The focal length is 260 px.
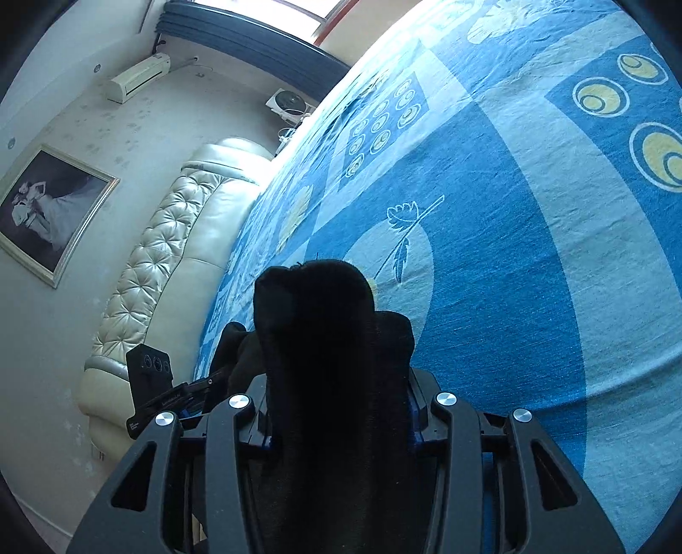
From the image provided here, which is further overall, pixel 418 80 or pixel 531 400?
pixel 418 80

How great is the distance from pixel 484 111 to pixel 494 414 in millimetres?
163

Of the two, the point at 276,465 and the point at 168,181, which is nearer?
the point at 276,465

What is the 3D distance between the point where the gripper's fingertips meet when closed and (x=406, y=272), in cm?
5.3

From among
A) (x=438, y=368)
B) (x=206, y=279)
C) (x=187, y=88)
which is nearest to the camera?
(x=438, y=368)

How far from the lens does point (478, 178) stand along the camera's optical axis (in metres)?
0.109

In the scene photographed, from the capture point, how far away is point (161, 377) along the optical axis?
27.2 centimetres

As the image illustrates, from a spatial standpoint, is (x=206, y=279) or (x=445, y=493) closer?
(x=445, y=493)

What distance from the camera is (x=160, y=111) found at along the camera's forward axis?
1422 mm

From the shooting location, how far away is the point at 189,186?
4.098 ft

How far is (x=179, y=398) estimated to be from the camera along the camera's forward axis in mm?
211

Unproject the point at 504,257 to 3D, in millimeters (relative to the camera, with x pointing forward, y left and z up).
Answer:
(85, -61, 11)

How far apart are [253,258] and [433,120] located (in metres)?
0.560

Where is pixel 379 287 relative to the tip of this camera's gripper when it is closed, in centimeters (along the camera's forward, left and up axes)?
(1.6, -1.8, 3.5)

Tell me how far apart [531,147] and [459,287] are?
0.076 metres

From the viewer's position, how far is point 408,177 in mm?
166

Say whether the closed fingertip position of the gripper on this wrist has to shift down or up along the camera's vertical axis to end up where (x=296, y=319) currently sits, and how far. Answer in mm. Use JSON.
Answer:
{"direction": "up", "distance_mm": 27}

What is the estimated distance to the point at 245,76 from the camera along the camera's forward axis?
196.6 cm

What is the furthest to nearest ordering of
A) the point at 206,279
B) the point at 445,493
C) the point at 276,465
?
the point at 206,279
the point at 276,465
the point at 445,493

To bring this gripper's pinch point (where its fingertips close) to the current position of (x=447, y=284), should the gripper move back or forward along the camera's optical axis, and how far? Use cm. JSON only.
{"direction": "back", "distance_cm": 2.4}

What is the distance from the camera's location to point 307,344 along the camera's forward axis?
0.072 m

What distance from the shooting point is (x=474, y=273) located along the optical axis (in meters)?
0.095

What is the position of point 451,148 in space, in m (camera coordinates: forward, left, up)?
(0.135, -0.066, 0.084)

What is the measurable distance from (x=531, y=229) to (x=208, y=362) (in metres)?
0.861

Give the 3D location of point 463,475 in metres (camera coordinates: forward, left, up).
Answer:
(0.043, -0.027, -0.043)

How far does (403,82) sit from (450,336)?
331 mm

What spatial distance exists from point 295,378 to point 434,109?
0.215 m
